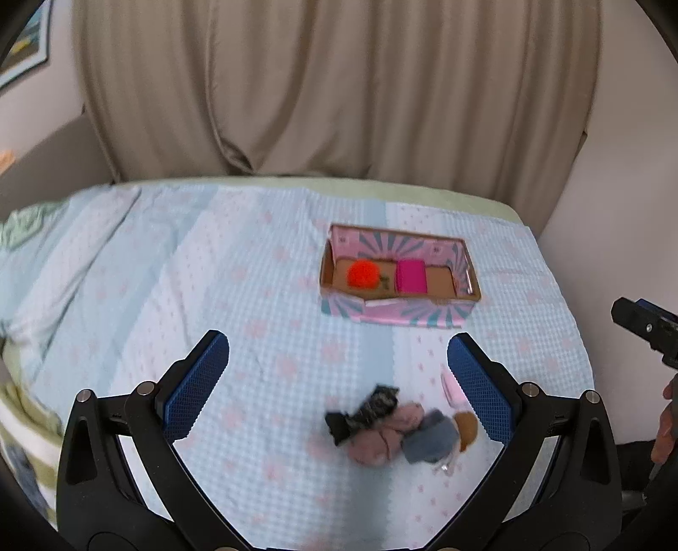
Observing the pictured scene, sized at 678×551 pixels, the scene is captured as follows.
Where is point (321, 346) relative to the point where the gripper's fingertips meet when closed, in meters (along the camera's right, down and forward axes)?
(-0.035, 0.133, 0.361)

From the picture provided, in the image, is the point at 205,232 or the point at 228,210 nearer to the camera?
the point at 205,232

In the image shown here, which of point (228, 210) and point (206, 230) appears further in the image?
point (228, 210)

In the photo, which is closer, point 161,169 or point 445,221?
point 445,221

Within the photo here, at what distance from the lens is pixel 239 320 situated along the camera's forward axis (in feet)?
1.69

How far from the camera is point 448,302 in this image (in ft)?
1.53

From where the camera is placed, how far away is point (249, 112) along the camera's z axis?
71.9 centimetres

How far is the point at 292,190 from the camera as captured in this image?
0.82 metres

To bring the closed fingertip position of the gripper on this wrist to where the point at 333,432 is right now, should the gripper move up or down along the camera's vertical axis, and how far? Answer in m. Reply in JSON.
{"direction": "down", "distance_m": 0.238}

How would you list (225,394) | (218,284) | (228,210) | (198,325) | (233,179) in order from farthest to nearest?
(233,179) → (228,210) → (218,284) → (198,325) → (225,394)

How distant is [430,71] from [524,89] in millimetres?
383

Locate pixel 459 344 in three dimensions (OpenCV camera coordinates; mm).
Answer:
(52, 36, 100)

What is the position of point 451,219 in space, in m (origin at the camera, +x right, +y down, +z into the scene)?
(0.354, -0.131, 0.774)

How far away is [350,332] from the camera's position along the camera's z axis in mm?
516

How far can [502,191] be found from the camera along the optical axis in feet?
3.06

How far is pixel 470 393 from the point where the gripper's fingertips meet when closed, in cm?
7.1

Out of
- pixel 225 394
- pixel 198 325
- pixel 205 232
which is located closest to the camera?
pixel 225 394

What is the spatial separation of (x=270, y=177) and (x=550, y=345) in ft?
3.38

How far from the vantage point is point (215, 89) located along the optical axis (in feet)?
2.11

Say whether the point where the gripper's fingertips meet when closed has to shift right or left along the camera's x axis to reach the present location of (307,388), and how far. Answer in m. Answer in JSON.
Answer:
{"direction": "left", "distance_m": 0.058}

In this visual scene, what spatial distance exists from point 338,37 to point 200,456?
107.7cm

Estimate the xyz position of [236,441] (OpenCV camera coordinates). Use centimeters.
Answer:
(-17.7, 30.9, 34.4)

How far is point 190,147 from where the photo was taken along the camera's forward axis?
2.786 ft

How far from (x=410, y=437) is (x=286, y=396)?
22.5 centimetres

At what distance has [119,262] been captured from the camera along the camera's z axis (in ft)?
1.95

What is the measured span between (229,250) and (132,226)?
45.4 cm

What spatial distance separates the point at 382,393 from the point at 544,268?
2.158ft
